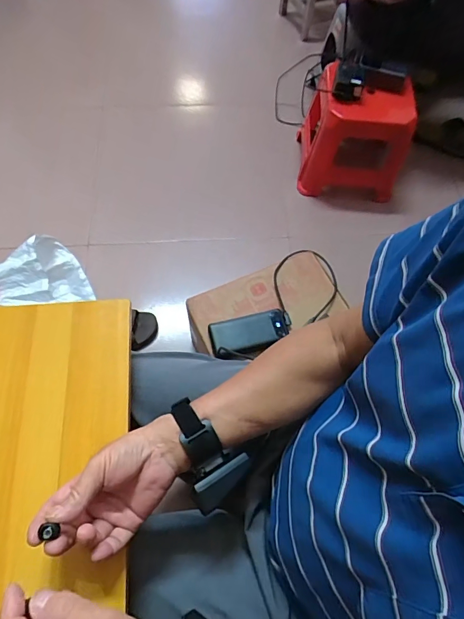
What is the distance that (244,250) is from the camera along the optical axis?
115.2 centimetres

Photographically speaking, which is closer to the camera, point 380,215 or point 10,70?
point 380,215

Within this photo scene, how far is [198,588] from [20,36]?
66.64 inches

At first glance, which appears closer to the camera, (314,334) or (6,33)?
(314,334)

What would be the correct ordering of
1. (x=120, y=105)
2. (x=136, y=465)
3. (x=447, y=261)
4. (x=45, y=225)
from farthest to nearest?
(x=45, y=225) → (x=120, y=105) → (x=136, y=465) → (x=447, y=261)

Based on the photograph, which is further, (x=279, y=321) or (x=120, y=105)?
(x=120, y=105)

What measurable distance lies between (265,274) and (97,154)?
946 mm

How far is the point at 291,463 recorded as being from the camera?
418 mm

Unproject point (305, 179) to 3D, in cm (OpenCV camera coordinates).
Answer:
(21.8, -38.6, 116.1)

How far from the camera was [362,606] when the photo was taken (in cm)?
28.6

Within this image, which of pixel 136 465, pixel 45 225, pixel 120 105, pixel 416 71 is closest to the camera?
pixel 136 465

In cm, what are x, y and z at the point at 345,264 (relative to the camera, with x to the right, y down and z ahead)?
(33.5, -13.3, 114.6)

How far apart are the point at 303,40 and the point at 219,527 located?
1.515 meters

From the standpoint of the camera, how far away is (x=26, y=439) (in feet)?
1.491

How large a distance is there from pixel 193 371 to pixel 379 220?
32.90 inches

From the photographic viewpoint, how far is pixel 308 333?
0.442 metres

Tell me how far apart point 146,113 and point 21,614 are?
53.87 inches

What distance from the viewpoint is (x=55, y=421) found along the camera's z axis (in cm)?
46.6

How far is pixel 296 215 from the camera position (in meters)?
1.141

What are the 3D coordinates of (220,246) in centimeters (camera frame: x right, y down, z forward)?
(-3.5, -18.4, 113.9)

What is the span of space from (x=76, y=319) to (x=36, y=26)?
1438 mm

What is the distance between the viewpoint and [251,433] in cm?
41.7

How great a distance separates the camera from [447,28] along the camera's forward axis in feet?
3.389
